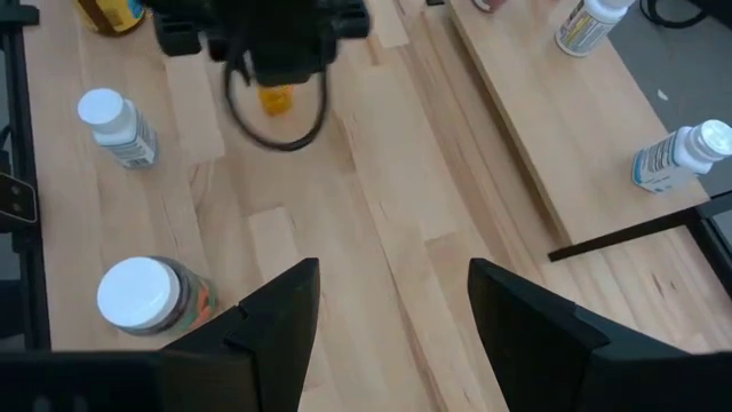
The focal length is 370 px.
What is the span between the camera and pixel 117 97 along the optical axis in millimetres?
347

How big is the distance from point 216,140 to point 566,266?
0.437 meters

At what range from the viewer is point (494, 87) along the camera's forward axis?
0.454 m

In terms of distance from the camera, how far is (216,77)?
1.514ft

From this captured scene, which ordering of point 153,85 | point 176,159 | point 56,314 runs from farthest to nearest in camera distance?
point 153,85 > point 176,159 > point 56,314

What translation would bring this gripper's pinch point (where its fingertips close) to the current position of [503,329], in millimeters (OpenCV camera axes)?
(22, 9, -24)

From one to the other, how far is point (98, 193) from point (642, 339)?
1.552 feet

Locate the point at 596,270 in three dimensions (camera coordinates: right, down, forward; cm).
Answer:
(27.8, 7.4, 43.8)

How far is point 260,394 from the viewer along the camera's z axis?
0.061 meters

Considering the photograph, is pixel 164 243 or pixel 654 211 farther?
pixel 654 211

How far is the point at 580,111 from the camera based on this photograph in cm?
45.5

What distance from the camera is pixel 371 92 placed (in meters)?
0.482

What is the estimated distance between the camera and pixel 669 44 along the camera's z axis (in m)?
1.768

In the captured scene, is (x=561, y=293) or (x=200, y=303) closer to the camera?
(x=200, y=303)

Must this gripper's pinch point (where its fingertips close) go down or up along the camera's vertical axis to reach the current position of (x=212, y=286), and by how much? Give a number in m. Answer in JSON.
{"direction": "down", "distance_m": 0.058}

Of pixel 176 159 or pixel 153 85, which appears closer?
pixel 176 159

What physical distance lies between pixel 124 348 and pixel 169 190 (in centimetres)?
16.4

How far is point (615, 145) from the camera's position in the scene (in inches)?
17.50

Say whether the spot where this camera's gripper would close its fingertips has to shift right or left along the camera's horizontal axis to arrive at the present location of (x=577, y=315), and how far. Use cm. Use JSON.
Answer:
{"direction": "right", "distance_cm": 3.0}

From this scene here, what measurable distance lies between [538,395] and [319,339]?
0.328 metres

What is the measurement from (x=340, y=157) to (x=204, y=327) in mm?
389

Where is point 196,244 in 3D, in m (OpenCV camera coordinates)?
(-0.176, 0.038, 0.392)

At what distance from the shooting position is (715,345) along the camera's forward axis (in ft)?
1.398

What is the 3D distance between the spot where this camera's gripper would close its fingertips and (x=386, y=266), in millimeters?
304

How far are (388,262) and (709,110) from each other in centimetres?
203.7

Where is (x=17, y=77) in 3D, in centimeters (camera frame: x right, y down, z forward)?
(-40.3, -15.4, 43.1)

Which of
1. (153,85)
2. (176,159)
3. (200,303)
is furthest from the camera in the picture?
(153,85)
